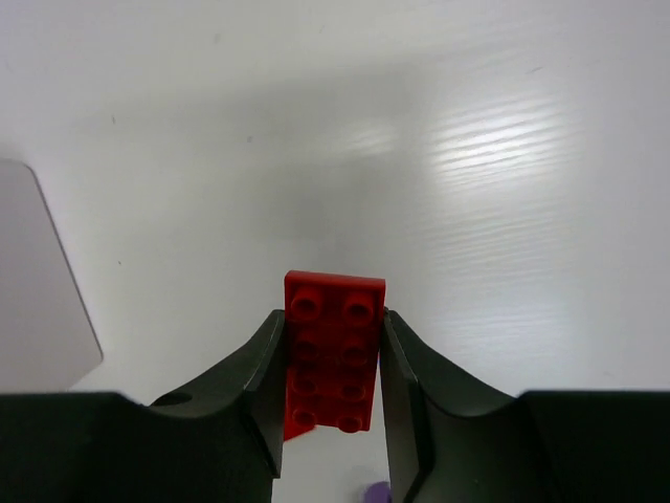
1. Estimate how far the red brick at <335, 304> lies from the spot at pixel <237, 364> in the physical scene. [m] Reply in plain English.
Approximately 0.043 m.
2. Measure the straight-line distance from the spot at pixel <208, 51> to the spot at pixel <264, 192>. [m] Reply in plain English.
Estimated: 0.078 m.
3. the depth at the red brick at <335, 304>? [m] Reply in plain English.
Approximately 0.128 m.
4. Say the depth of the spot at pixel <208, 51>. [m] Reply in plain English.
Close to 0.216 m.
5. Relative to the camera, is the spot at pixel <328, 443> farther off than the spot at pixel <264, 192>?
yes
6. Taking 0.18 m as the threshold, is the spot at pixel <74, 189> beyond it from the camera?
yes
